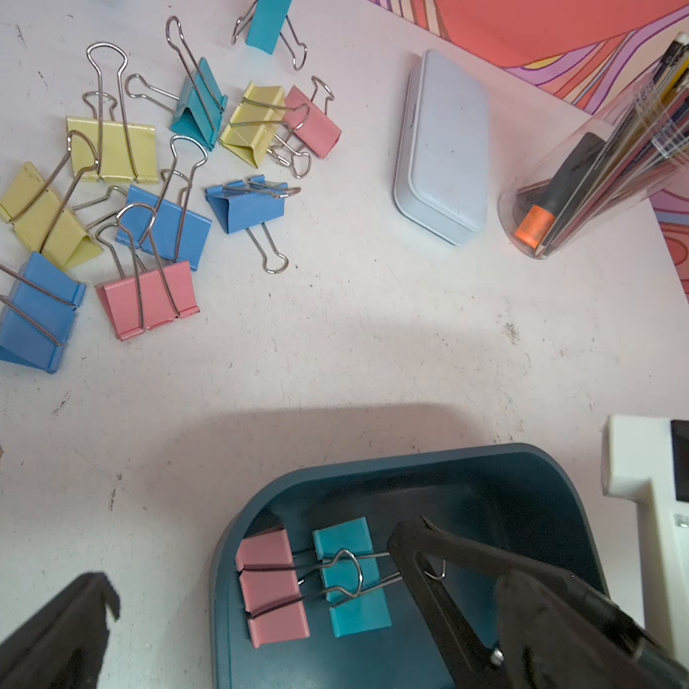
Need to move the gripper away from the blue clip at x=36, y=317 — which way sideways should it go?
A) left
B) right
B) right
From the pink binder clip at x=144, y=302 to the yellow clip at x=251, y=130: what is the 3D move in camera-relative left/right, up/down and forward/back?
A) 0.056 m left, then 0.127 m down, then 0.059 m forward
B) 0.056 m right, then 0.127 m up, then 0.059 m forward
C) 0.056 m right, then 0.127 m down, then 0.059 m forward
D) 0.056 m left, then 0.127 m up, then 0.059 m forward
B) 0.056 m right, then 0.127 m up, then 0.059 m forward
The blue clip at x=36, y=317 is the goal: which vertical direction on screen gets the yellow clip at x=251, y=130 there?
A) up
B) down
B) down
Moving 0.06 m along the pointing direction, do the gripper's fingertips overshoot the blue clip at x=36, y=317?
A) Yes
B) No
B) No
